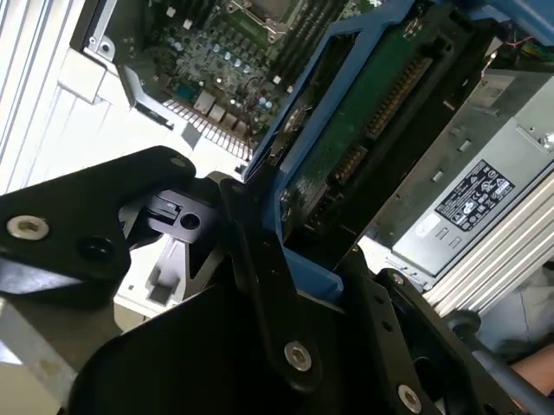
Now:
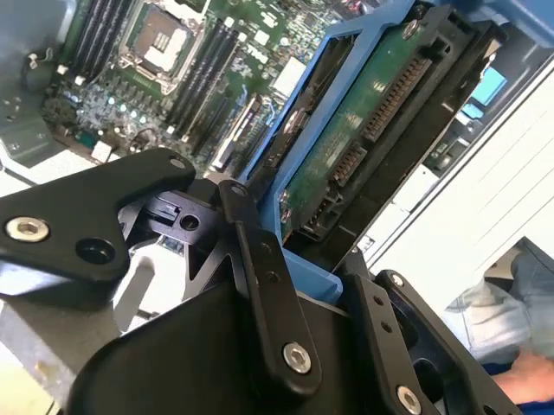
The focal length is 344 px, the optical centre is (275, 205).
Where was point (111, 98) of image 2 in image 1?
[216, 46]
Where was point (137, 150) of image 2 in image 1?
[236, 102]
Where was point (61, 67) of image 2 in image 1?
[170, 10]
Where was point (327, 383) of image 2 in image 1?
on the gripper
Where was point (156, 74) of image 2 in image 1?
[264, 20]
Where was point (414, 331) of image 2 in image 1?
on the gripper
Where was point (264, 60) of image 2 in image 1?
[377, 7]
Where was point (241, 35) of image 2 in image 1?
out of view
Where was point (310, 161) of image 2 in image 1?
moved
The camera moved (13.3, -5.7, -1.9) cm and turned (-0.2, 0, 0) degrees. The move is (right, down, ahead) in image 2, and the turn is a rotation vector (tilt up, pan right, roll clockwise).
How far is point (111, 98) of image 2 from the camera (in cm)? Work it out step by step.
Match in image 1: (216, 46)
Lens distortion: small
Corrected for the turn = (216, 46) rotated by (0.2, 0, 0) degrees = (216, 45)
Disparity in x = 216 - 111 = 105 px
Pixels from centre = 216 - 275 = -59 px
Depth = (focal length * move right - pixels from centre * move ahead) / disparity = (344 * 13.3 - (-59) * (-1.9)) / 105 = (4575.2 - 112.1) / 105 = 4463.1 / 105 = 42.5 cm
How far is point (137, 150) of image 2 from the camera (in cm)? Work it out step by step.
Match in image 1: (236, 102)
Lens distortion: small
Corrected for the turn = (236, 102) rotated by (0.2, 0, 0) degrees = (236, 101)
Disparity in x = 236 - 137 = 99 px
Pixels from centre = 236 - 275 = -39 px
Depth = (focal length * move right - pixels from centre * move ahead) / disparity = (344 * 13.3 - (-39) * (-1.9)) / 99 = (4575.2 - 74.1) / 99 = 4501.1 / 99 = 45.5 cm
